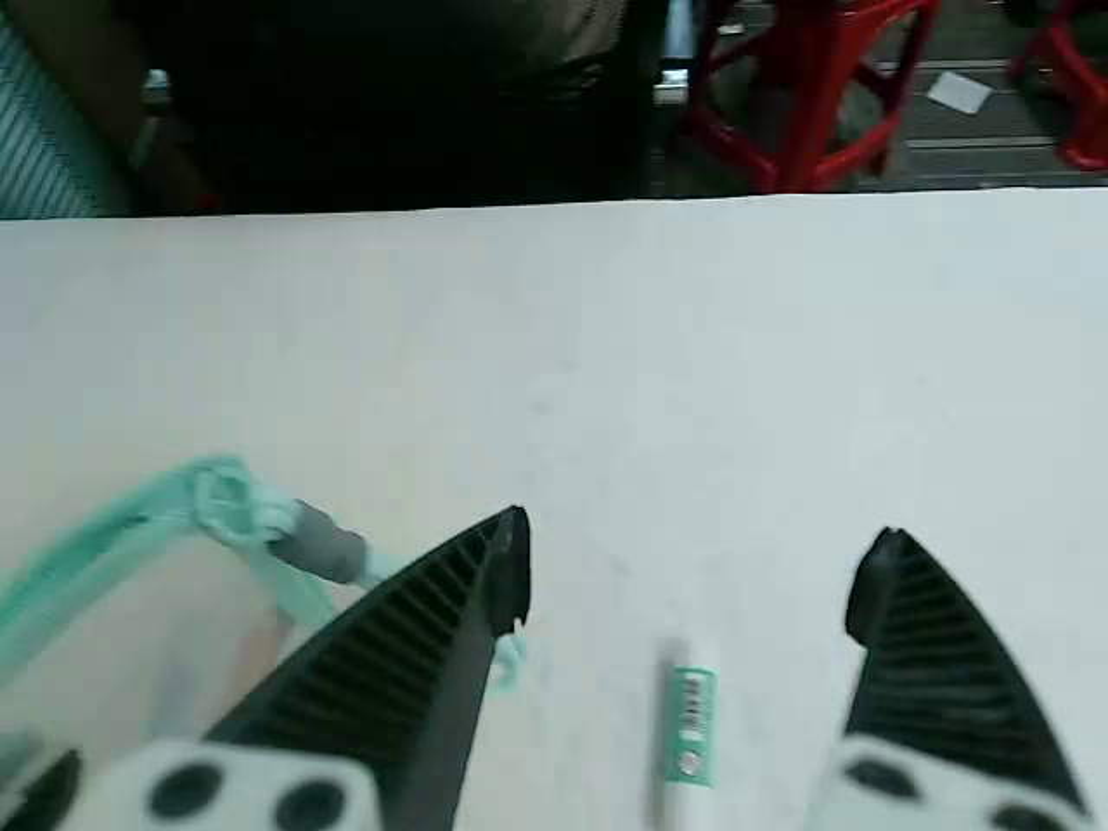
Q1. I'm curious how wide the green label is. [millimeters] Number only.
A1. 19

